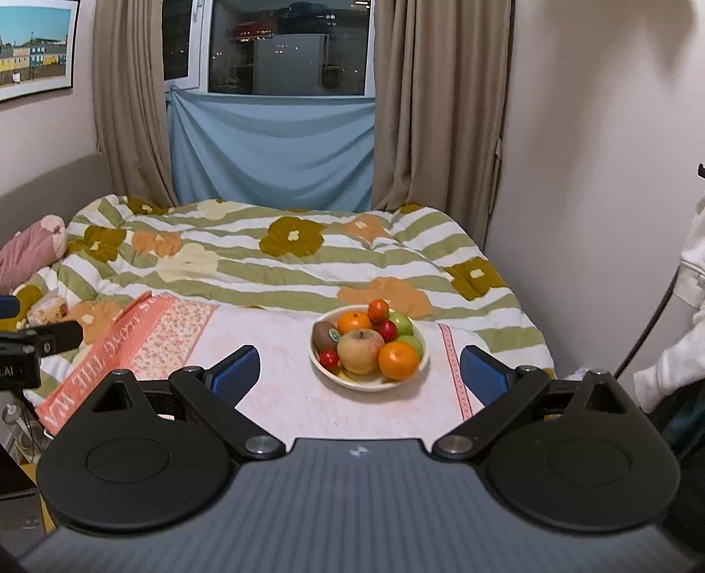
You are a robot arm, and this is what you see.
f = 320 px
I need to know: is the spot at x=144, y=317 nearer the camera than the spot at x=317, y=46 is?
yes

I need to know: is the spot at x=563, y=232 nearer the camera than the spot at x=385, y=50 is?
yes

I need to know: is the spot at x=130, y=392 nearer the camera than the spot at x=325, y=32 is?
yes

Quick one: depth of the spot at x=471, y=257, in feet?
roughly 4.0 ft

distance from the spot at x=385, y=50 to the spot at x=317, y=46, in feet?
roughly 1.4 ft

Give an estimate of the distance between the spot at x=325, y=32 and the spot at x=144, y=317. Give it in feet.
roughly 5.2 ft

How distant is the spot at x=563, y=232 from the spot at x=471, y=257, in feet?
roughly 1.2 ft

